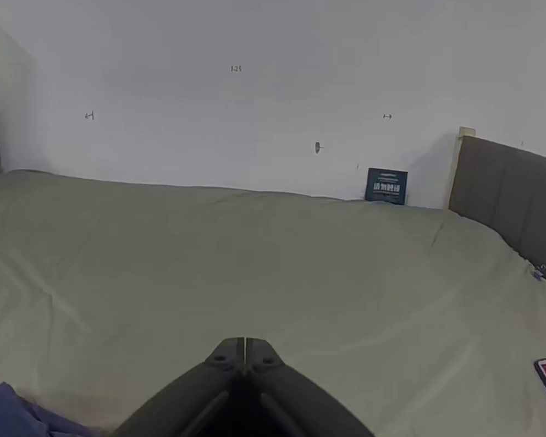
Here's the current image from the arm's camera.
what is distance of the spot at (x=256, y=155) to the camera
About 1208 millimeters
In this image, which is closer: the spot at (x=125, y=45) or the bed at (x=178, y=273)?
The bed at (x=178, y=273)
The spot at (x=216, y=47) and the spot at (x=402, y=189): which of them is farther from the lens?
The spot at (x=402, y=189)
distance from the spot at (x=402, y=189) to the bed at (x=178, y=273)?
About 1014 millimeters
